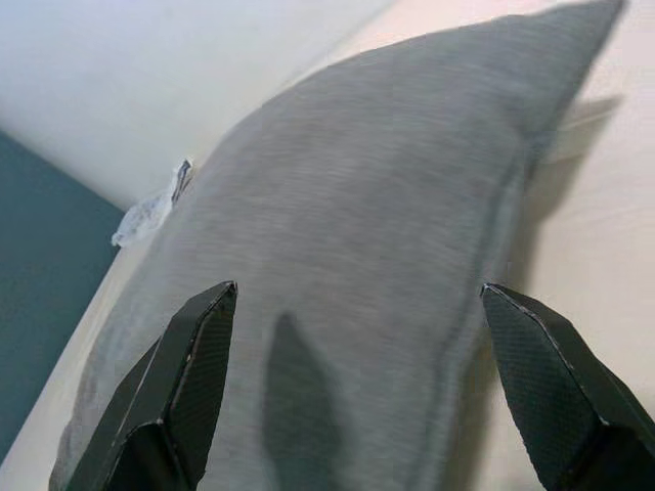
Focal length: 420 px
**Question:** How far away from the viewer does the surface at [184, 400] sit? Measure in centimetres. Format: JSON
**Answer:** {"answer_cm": 7.3}

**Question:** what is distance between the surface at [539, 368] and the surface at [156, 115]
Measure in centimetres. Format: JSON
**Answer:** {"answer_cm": 87.9}

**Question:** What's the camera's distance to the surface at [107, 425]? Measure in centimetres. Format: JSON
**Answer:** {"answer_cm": 6.7}

